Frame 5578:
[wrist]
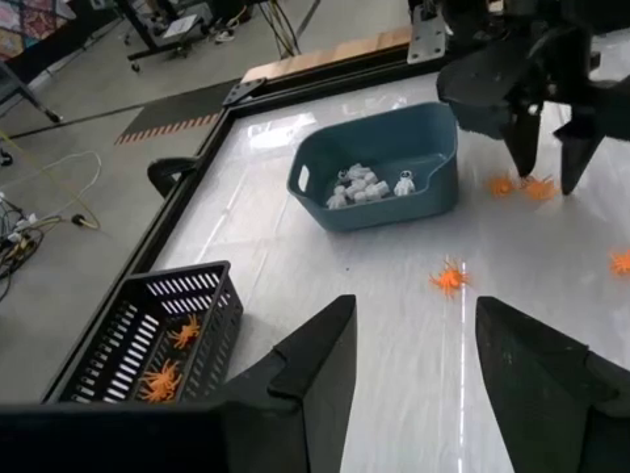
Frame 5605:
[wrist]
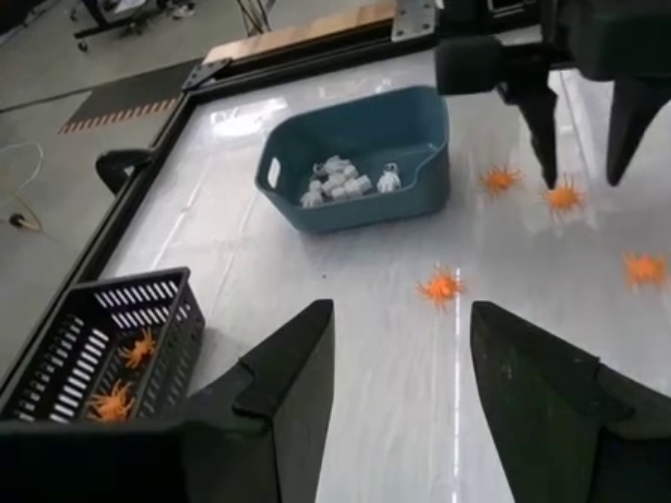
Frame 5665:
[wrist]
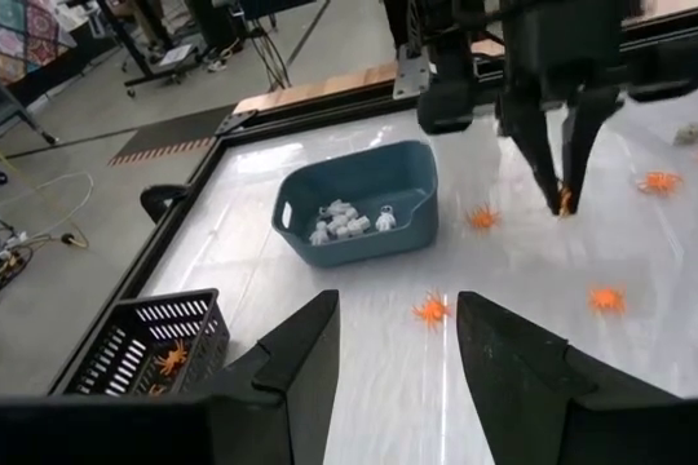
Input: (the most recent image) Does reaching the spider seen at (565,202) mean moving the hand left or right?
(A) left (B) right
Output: (B) right
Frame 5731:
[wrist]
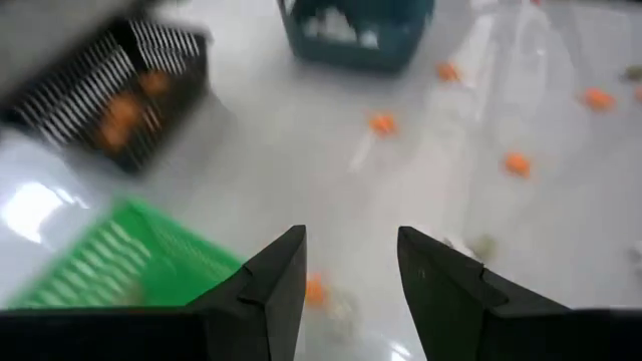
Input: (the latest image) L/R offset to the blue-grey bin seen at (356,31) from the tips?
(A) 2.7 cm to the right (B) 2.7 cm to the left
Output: (A) 2.7 cm to the right
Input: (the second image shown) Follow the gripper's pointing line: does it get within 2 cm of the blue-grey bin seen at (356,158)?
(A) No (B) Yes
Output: (A) No
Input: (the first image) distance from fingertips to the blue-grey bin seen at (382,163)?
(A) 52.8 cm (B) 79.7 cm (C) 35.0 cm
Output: (C) 35.0 cm
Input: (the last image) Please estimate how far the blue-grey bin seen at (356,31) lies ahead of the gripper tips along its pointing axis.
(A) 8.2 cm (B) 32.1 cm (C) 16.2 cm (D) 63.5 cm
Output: (B) 32.1 cm
